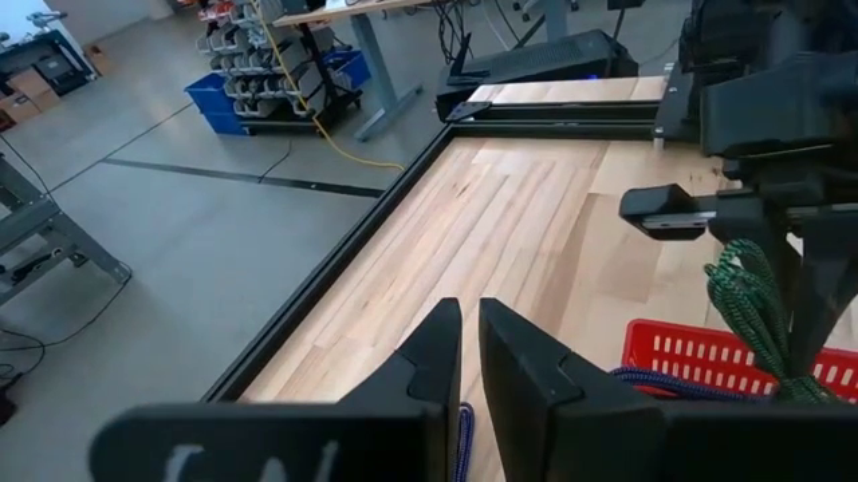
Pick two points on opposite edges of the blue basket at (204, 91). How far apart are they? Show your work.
Actual size ≈ 32.6 cm
Edge pixels: (202, 79), (221, 113)
Size in the image = √((221 − 202)² + (113 − 79)²) = 39 px
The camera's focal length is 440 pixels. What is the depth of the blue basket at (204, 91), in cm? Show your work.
Depth = focal length × actual size ÷ size in the image = 440 × 32.6 ÷ 39 = 367.8 cm
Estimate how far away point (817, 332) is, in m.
0.20
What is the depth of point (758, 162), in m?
0.22
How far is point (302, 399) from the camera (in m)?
0.42
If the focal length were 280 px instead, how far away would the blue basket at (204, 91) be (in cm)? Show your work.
Depth = focal length × actual size ÷ size in the image = 280 × 32.6 ÷ 39 = 234.1 cm
